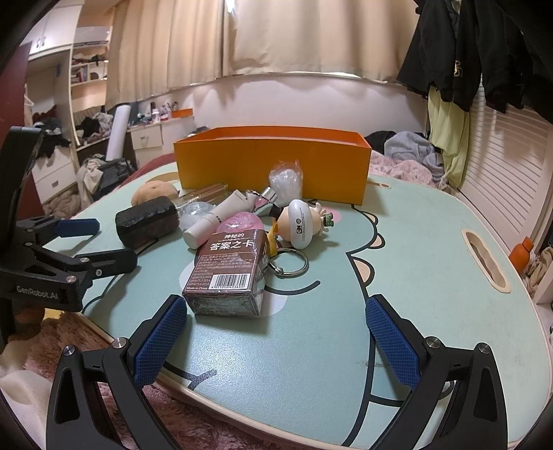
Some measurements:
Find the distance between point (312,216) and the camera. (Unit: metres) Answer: 0.150
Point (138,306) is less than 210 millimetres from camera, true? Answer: yes
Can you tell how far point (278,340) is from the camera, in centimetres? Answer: 10.0
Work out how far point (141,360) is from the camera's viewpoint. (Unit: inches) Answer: 2.3
